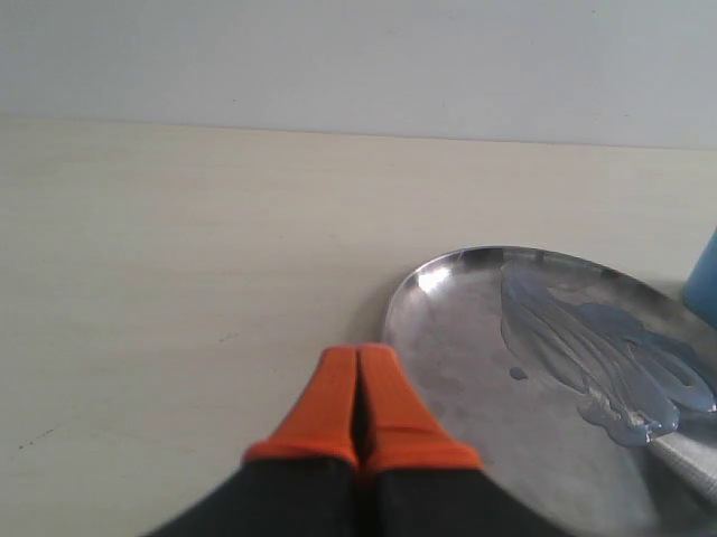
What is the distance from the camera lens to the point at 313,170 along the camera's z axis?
0.58 m

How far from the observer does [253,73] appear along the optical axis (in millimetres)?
623

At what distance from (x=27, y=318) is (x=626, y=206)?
0.56 m

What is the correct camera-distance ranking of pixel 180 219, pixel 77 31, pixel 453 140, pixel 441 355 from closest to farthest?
1. pixel 441 355
2. pixel 180 219
3. pixel 77 31
4. pixel 453 140

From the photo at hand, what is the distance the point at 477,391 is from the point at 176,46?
0.48m

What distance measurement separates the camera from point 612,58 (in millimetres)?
672

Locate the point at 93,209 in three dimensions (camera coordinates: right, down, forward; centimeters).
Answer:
(-22.4, -2.9, 47.4)

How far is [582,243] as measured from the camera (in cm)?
51.7

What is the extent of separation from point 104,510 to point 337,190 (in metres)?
0.35

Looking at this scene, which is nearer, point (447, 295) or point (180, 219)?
point (447, 295)

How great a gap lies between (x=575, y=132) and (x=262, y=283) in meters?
0.50

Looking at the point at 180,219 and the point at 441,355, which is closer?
the point at 441,355

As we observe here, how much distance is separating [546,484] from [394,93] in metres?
0.48

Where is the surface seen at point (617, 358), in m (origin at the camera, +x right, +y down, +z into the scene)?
(0.182, 0.080, 0.388)

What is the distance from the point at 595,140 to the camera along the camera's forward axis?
735 mm

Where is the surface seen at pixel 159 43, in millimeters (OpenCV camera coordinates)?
(-210, -213, 591)

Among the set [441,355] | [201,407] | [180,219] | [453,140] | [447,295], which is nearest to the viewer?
[201,407]

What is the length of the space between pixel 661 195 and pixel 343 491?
2.160 feet

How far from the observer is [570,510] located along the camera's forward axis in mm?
285

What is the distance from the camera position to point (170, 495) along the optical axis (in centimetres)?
27.2

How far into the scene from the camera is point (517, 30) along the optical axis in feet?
2.09

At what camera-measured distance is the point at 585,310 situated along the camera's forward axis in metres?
0.43

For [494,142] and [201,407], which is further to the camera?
[494,142]
